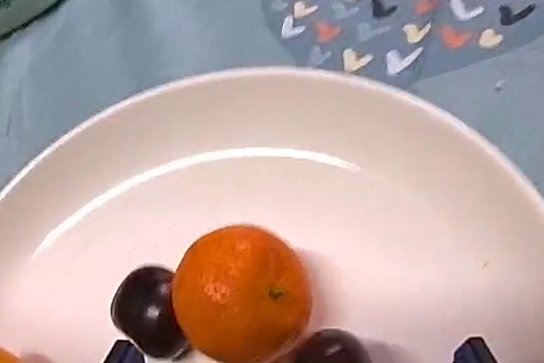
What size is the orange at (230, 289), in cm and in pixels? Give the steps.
Physical span ≈ 4.3 cm
Endpoints: (180, 265), (305, 327)
Span in the image = sqrt((305 - 180)^2 + (327 - 265)^2) = 140 px
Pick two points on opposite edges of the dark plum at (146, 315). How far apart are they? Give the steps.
Physical span ≈ 3.1 cm
Endpoints: (135, 268), (156, 358)
Span in the image = sqrt((156 - 135)^2 + (358 - 268)^2) = 92 px
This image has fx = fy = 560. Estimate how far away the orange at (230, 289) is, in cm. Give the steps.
Distance from the camera = focal length * physical span / span in the image = 560 * 4.3 / 140 = 17.2 cm
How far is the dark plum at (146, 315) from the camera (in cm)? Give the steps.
Distance from the camera = focal length * physical span / span in the image = 560 * 3.1 / 92 = 18.9 cm
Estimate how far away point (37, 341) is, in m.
0.21
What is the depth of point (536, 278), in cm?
15.7
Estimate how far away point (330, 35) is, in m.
0.27
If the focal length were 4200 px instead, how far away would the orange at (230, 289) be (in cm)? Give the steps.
Distance from the camera = focal length * physical span / span in the image = 4200 * 4.3 / 140 = 129.0 cm
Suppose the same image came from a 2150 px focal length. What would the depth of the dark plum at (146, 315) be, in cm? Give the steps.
Distance from the camera = focal length * physical span / span in the image = 2150 * 3.1 / 92 = 72.4 cm
